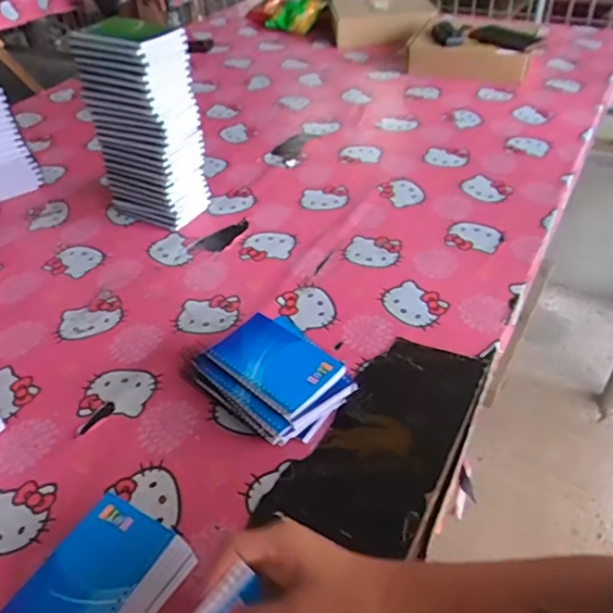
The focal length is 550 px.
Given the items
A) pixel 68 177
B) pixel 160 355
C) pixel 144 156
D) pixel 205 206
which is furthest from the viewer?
pixel 68 177

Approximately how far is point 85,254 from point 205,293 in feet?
0.739

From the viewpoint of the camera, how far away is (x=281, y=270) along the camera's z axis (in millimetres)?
791

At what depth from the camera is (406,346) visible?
0.671 m

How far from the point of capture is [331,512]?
0.519 metres

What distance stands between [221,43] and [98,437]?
1.442 meters

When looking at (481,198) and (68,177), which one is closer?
(481,198)

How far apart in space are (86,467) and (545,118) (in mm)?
1153

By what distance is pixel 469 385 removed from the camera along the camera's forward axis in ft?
2.064

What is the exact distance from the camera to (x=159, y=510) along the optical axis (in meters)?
0.525

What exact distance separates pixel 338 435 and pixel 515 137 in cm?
82.3

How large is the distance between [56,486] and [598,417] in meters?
1.686

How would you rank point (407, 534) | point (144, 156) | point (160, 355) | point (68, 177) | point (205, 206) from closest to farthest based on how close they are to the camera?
point (407, 534) → point (160, 355) → point (144, 156) → point (205, 206) → point (68, 177)

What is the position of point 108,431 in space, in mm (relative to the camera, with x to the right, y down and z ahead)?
(-217, 137, 599)

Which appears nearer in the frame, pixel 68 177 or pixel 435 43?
pixel 68 177

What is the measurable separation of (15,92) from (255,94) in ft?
5.666

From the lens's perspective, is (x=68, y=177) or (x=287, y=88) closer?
(x=68, y=177)

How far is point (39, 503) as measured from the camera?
0.539 meters

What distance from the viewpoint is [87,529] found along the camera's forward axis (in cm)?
46.3

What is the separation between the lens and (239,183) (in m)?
0.969

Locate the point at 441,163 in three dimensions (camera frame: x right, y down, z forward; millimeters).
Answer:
(255, -271, 1034)

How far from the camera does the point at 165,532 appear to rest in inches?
18.05

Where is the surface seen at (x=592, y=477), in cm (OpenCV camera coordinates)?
(81.3, 48.6, 155.5)
